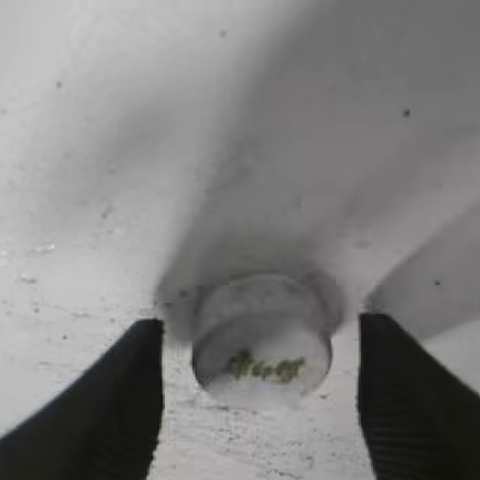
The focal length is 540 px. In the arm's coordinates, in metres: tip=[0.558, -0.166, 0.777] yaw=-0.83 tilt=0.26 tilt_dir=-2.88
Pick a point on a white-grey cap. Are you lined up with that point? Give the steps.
White-grey cap: pixel (262, 354)
Where the gripper would land: (262, 361)
Gap right in the image ≈ 0.001 m
Gap up in the image ≈ 0.016 m
Image right, in the arm's axes = (cos(yaw), sin(yaw)) = (cos(-0.83), sin(-0.83)) = (0.675, -0.738)
Image up, in the arm's axes = (-sin(yaw), cos(yaw)) = (0.738, 0.675)
Move = gap right × image right + gap up × image up = 0.001 × (0.675, -0.738) + 0.016 × (0.738, 0.675) = (0.012, 0.010) m
Target = tip + move = (0.558, -0.166) + (0.012, 0.010) = (0.570, -0.156) m
Length of the move = √(0.012² + 0.010²) = 0.016 m
Lined up (within 0.02 m)? 0.016 < 0.02, so yes
